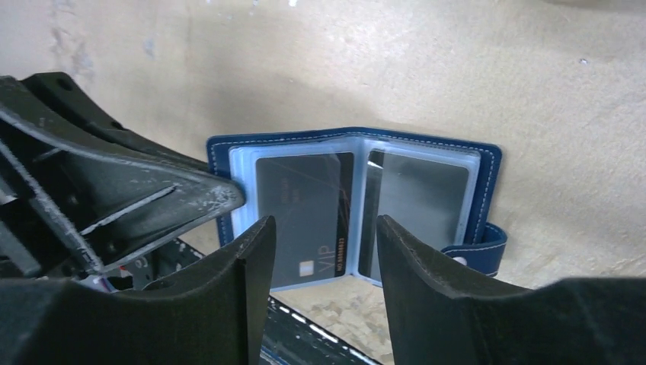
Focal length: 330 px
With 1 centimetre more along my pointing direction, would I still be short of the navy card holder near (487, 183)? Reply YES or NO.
YES

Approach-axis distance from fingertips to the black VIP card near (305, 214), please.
approximately 2.7 centimetres

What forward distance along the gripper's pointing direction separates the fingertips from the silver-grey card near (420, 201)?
approximately 2.8 centimetres

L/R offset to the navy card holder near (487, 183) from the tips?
8.2 centimetres right

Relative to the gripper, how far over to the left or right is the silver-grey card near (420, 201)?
5.2 centimetres right

